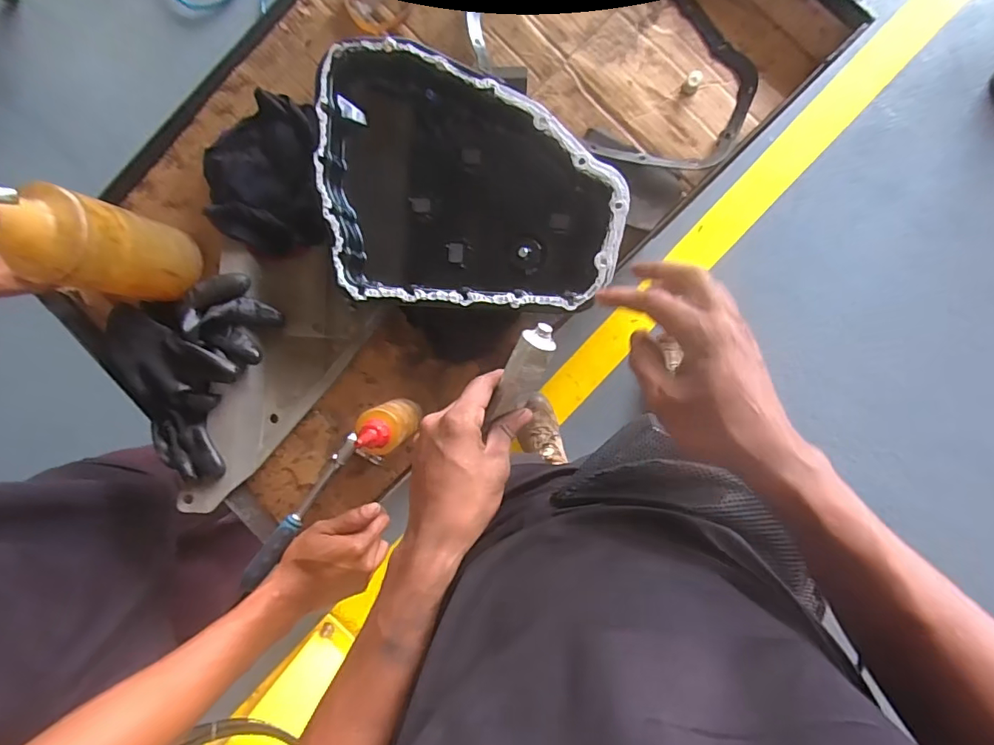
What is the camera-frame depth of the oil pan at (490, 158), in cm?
53.7
